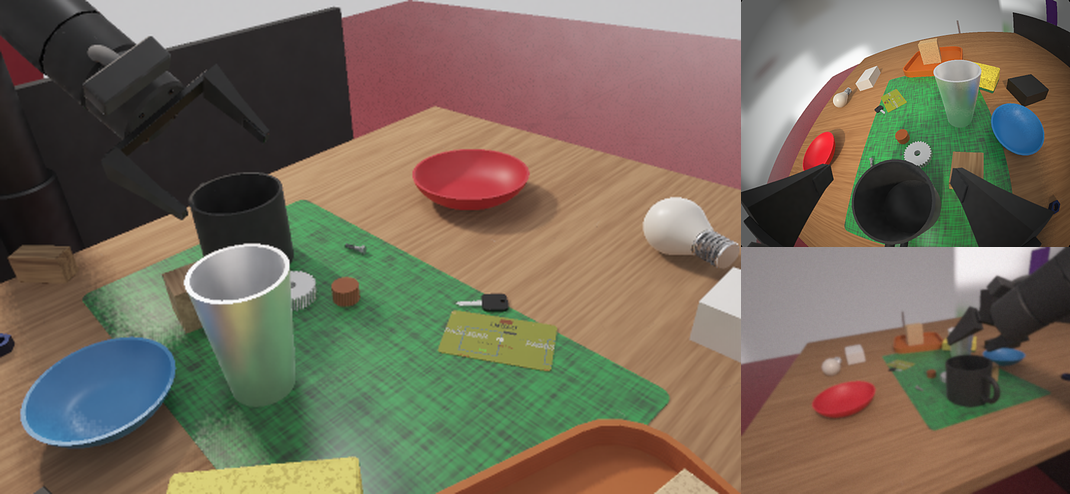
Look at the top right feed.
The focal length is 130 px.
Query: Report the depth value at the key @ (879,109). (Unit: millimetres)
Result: 326 mm.
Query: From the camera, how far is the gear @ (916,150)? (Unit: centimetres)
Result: 20 cm, roughly.
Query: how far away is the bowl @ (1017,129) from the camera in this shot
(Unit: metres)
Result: Depth: 0.16 m.
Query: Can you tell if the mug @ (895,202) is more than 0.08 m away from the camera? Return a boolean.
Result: True
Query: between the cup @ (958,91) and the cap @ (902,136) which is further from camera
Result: The cap, by depth.
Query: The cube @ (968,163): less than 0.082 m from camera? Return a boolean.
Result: False
